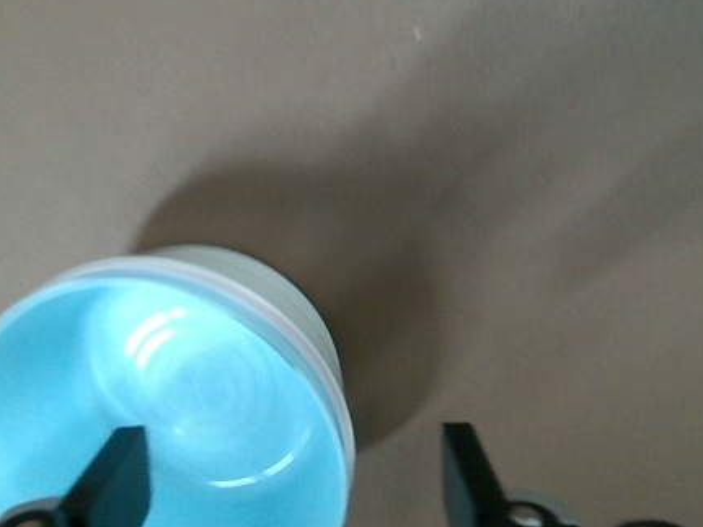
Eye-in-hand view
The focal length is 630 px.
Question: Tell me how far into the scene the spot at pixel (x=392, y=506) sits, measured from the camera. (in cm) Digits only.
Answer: 25.0

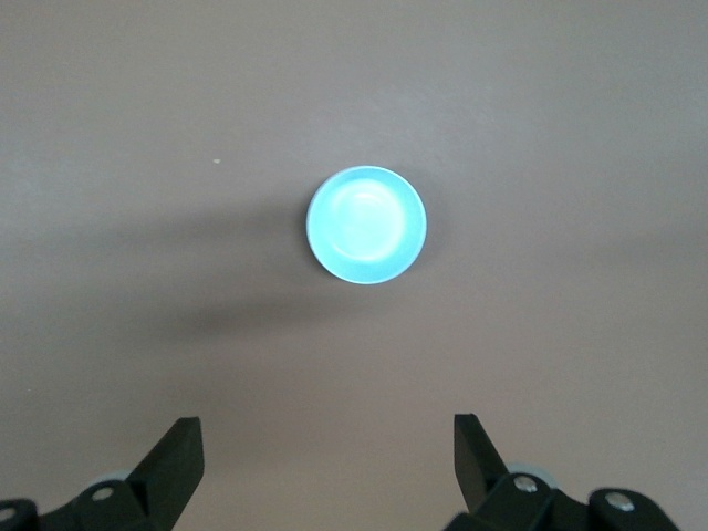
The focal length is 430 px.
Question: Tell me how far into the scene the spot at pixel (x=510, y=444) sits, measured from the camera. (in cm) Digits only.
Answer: 54.0

